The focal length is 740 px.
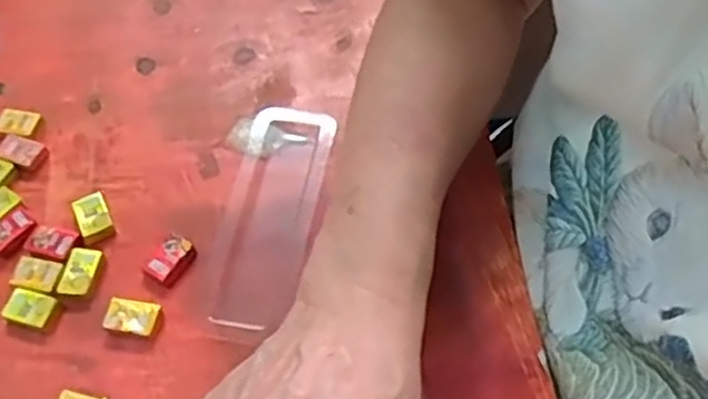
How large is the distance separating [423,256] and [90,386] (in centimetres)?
17.7

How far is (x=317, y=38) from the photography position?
46.7 centimetres

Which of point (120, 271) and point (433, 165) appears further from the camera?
point (120, 271)

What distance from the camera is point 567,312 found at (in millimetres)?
331

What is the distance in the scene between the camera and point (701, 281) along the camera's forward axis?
0.892 ft

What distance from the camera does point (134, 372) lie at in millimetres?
357

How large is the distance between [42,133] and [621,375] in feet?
1.125

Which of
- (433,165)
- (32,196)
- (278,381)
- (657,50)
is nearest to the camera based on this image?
(657,50)

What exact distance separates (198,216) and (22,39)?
19.5 centimetres

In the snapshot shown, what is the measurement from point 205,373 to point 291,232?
0.274 ft

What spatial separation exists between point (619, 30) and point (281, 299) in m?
0.197

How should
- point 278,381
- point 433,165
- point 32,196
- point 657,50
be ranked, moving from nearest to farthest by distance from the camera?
1. point 657,50
2. point 278,381
3. point 433,165
4. point 32,196

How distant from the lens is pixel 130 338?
0.366m

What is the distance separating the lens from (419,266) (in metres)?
0.302

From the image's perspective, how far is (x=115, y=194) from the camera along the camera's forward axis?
41.4 cm

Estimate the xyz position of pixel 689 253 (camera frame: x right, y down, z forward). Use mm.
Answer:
(128, 21, 280)

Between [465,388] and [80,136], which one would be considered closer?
[465,388]

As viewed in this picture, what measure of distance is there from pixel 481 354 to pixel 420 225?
0.264 ft

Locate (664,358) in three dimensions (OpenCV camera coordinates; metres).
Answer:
(0.118, 0.060, 0.280)

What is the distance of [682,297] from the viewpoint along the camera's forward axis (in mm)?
277

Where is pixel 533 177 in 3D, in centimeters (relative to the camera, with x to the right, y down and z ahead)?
(9.3, -1.1, 38.1)

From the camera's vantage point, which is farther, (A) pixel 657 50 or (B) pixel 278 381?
(B) pixel 278 381

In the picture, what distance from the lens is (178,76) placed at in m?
0.457
